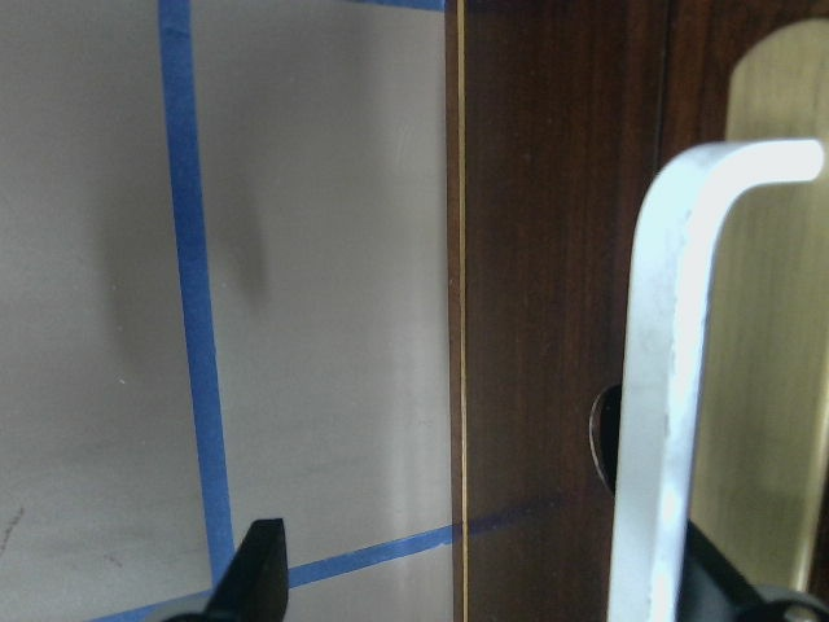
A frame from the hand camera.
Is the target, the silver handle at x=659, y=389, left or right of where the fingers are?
right

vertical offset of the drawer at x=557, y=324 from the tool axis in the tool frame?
up: 5 centimetres

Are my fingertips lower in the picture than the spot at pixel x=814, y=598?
no

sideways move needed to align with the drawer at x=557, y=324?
right: 3 centimetres

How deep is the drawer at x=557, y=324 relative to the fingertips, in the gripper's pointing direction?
approx. 4 centimetres

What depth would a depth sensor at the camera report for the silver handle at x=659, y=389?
approx. 11 centimetres

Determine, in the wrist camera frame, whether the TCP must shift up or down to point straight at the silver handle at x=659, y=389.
up

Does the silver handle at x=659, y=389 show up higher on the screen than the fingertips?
yes

